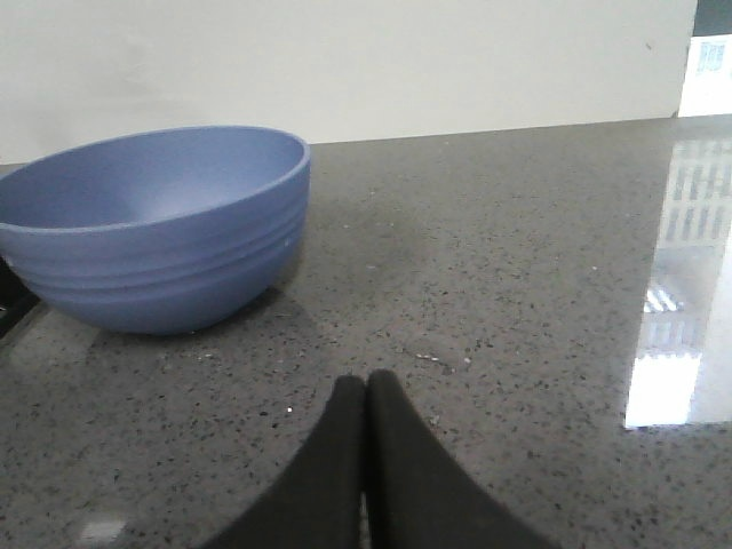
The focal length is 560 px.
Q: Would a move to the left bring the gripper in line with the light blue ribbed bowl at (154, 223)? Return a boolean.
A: True
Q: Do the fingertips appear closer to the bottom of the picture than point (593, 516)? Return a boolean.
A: False
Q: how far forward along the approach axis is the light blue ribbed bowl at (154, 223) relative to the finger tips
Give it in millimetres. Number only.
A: 98
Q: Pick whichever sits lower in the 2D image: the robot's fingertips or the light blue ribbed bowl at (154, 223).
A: The robot's fingertips
